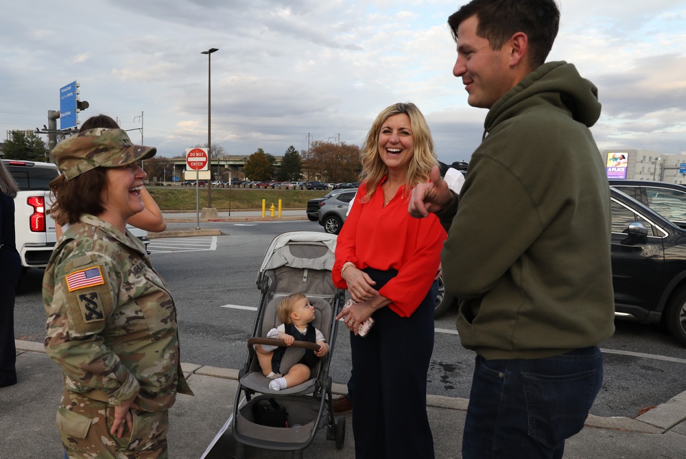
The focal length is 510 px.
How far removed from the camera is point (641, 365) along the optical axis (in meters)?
5.18

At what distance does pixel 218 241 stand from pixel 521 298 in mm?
14936

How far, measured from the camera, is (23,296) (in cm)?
774

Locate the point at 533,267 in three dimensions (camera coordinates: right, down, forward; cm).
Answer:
(56, 11, 150)

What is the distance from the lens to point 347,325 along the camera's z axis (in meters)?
2.78

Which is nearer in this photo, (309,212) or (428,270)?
(428,270)

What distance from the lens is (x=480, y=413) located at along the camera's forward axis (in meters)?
1.62

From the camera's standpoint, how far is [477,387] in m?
1.65

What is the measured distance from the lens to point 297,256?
3746 millimetres

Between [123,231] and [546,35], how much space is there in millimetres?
1764

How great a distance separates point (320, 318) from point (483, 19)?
240 cm

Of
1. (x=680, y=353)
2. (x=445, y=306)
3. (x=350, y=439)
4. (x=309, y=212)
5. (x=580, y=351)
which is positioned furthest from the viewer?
(x=309, y=212)

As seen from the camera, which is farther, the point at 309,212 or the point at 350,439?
the point at 309,212

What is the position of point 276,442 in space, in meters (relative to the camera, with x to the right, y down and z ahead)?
(-0.37, 1.19, 2.85)

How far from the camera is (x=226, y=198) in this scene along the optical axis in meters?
45.6

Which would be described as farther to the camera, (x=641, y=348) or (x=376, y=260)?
(x=641, y=348)

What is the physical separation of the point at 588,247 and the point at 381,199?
1.48 m

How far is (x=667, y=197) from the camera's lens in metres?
6.78

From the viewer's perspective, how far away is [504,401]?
5.12 ft

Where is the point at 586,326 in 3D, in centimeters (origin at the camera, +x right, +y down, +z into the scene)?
(72, 28, 150)

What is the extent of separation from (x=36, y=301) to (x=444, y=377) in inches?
239

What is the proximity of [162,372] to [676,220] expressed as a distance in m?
7.11

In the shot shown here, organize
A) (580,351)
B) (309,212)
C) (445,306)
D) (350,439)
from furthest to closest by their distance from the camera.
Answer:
(309,212) > (445,306) > (350,439) > (580,351)
